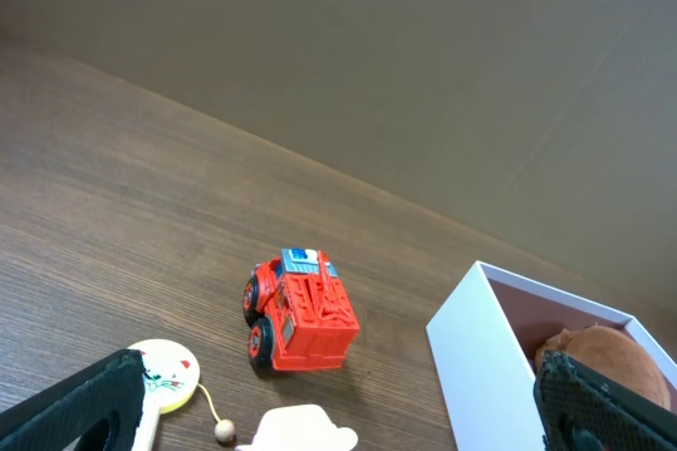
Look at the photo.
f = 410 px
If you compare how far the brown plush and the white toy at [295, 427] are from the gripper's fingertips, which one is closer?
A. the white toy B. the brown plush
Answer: A.
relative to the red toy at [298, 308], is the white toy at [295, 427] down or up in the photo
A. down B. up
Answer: A.
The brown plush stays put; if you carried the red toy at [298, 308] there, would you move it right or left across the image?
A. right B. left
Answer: A.
